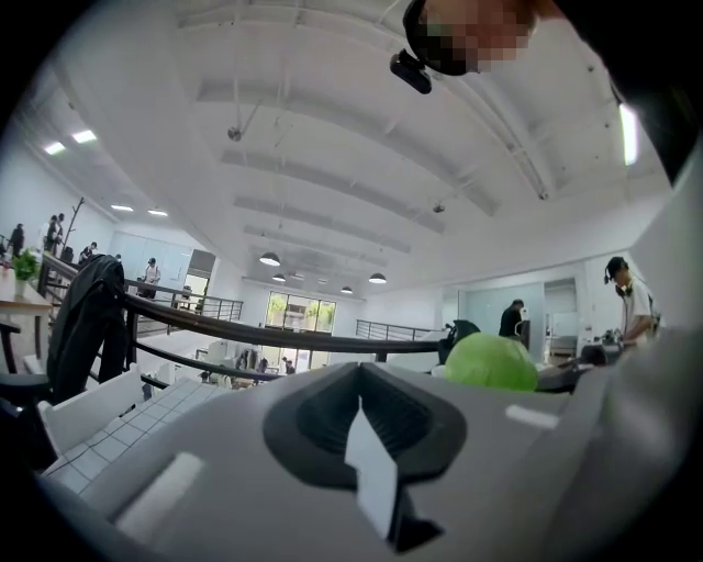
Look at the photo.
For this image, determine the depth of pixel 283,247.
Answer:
It's 5521 mm away.
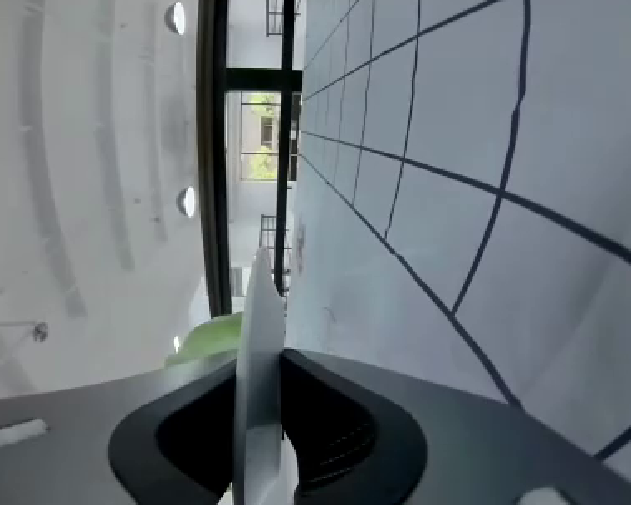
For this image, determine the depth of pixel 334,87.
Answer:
It's 254 mm away.
